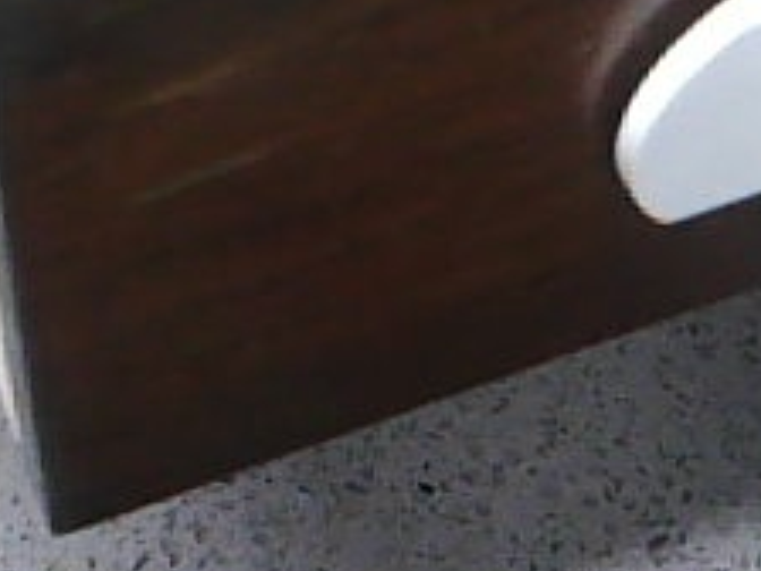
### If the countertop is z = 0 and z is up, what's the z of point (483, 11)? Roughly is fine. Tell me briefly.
Its height is 17 centimetres.

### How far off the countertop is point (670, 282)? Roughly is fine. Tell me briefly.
Its height is 13 centimetres.

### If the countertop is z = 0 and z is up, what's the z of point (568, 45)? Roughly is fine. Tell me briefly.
Its height is 17 centimetres.

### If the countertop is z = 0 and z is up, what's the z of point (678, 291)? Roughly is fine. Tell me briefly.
It's 12 centimetres up.

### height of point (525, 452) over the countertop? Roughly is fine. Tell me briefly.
It's 0 centimetres up.

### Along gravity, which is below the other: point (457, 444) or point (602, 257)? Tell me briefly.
It's point (457, 444).

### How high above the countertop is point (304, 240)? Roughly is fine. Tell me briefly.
Its height is 15 centimetres.

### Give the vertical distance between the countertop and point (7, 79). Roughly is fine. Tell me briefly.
It's 18 centimetres up.

